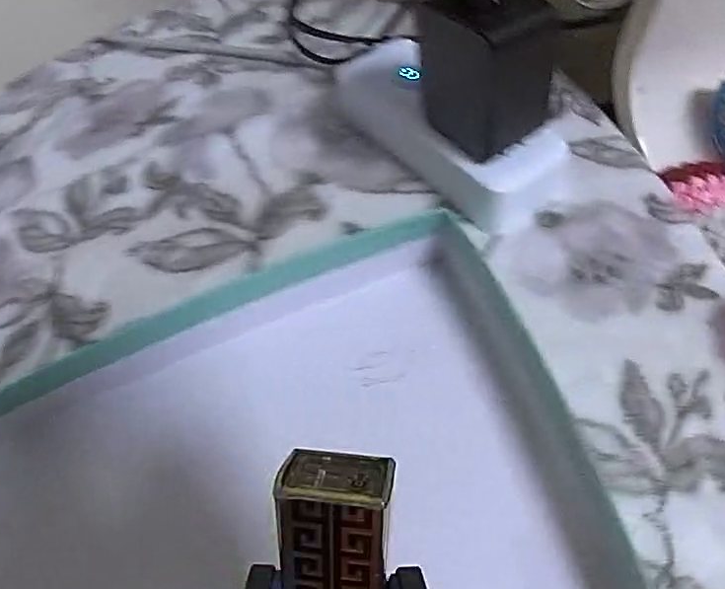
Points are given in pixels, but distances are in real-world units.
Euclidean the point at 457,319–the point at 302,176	10.9cm
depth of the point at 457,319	23.7cm
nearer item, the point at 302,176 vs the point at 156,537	The point at 156,537
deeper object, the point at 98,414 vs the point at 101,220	The point at 101,220
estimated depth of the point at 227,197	29.2cm
